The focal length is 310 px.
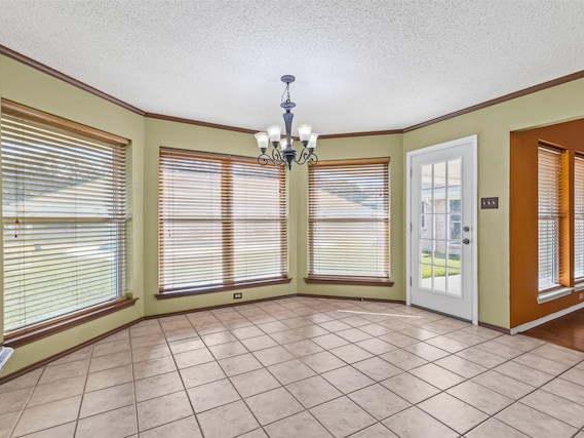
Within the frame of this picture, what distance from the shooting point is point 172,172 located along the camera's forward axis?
3.91 metres

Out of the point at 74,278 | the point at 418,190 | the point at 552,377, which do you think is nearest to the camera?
the point at 552,377

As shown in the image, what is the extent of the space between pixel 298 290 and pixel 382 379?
97.5 inches

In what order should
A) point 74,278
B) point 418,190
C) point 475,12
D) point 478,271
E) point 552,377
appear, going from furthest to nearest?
point 418,190 → point 478,271 → point 74,278 → point 552,377 → point 475,12

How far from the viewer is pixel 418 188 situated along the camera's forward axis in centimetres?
422

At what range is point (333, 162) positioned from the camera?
4.66 meters

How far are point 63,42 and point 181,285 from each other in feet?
9.04

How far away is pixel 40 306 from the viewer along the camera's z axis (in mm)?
2641

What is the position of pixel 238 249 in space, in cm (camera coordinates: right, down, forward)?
(-74, 43, 435)

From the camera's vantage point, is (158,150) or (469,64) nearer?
(469,64)

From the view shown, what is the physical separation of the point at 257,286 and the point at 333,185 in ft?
6.07

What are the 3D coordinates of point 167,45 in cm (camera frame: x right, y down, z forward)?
(-90, -126, 226)

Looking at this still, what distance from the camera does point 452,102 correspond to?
11.2 ft

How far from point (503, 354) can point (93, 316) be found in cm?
383

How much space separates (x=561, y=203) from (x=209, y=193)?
15.2 ft

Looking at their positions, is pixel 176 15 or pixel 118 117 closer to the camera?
pixel 176 15

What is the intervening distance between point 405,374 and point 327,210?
2.62m

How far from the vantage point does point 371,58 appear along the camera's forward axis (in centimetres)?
244

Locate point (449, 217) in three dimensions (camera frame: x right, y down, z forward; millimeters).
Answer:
(1918, -13, 3857)

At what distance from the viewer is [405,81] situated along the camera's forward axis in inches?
113

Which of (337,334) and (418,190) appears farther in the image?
(418,190)

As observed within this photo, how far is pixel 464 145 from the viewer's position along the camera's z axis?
365 cm

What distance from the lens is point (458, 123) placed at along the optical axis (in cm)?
372
